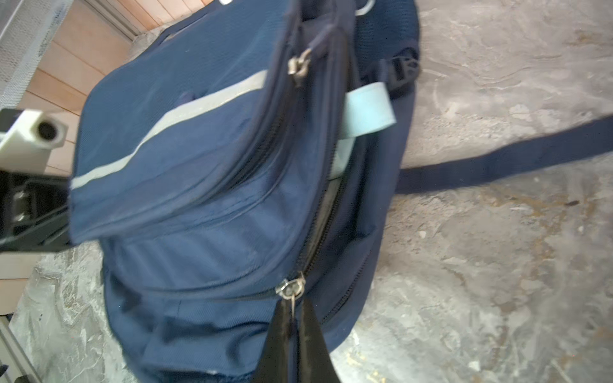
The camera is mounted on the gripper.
Tell me the distance from the viewpoint to the spot at pixel (x=223, y=244). Use metres. No need to be exact. Digits only. Answer: 0.10
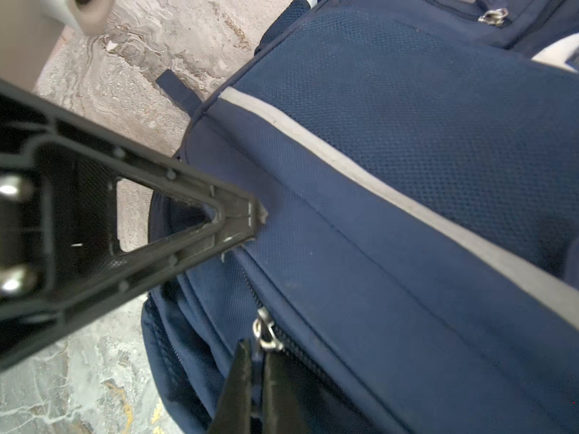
Tell me the distance from the viewpoint to the spot at pixel (x=36, y=122). Use metres. No need to be exact. Digits only. Answer: 0.05
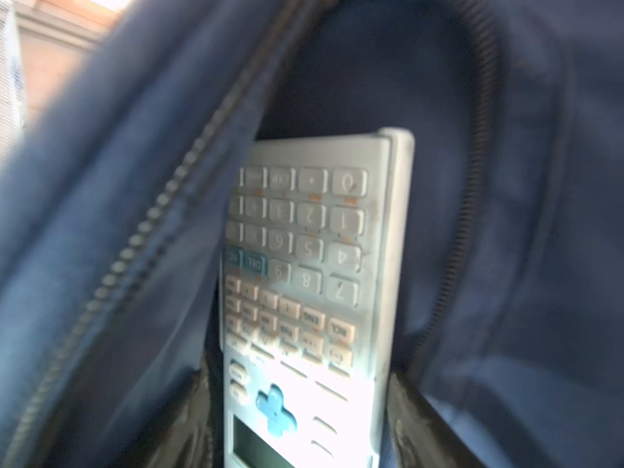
Tell me the distance from the viewpoint to the spot at pixel (x=376, y=387). Use metres. No need to be exact. Digits only. Answer: 0.08
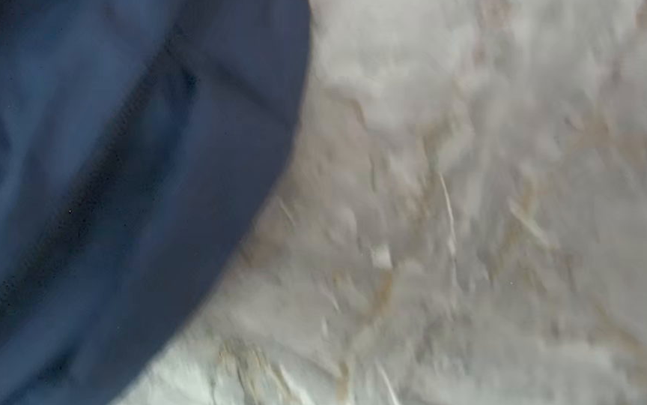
Tell me the distance from the viewpoint to the spot at pixel (x=596, y=307). Use metres. No need to be exact. Digits only. Answer: 0.19
